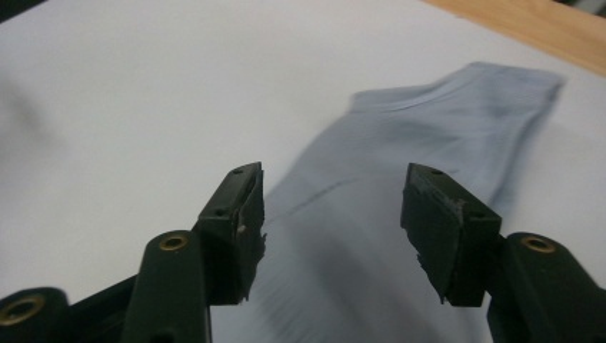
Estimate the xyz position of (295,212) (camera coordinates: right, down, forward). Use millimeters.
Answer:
(-5, 26, 200)

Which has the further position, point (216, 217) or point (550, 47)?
point (550, 47)

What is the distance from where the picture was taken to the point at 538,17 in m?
0.294

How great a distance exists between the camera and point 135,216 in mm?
218

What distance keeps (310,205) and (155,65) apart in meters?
0.217

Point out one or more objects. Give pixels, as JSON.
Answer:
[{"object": "cloth", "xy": [400, 177]}]

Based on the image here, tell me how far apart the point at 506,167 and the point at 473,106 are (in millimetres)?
52

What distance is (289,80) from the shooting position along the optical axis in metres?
0.265

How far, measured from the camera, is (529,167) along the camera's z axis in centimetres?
20.0

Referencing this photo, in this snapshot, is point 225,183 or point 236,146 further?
point 236,146

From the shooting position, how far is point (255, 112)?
0.829 ft

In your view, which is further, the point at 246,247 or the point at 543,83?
the point at 543,83

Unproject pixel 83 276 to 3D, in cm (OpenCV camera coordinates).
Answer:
(-14.2, 6.9, 20.1)

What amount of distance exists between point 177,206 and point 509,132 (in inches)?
9.23

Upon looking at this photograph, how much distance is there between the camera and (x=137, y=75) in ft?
0.964

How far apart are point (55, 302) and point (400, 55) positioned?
274 mm

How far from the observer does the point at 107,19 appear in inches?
13.70

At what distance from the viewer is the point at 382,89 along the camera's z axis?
24.8 cm
